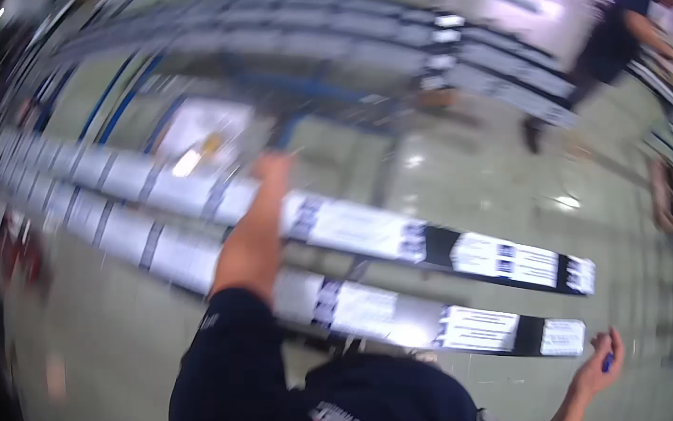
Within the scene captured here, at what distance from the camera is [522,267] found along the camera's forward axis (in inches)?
24.12

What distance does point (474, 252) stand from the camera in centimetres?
63.2

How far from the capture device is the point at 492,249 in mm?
640

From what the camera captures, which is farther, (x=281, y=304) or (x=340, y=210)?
(x=340, y=210)

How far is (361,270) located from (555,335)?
21.62 inches

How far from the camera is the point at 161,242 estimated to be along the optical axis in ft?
2.18

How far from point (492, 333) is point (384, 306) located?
0.27 metres

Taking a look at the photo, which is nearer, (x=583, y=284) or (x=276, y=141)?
(x=583, y=284)

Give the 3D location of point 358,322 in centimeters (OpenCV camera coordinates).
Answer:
(4.2, 23.9, 58.6)

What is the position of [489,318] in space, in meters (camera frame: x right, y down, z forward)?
(0.349, 0.251, 0.571)

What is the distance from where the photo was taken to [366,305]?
23.88 inches

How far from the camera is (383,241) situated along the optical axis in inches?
25.91

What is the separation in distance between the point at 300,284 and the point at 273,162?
0.878ft

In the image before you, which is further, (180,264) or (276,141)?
(276,141)

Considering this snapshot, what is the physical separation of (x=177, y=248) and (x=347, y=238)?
0.44 meters

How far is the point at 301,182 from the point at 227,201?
79.4 cm

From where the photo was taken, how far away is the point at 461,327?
1.892 ft

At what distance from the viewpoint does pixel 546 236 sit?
1.51 m

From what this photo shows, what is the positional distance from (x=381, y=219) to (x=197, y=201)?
47.0 centimetres

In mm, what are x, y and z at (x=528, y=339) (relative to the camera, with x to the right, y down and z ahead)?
(468, 323, 554)

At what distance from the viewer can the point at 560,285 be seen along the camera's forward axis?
0.59 meters
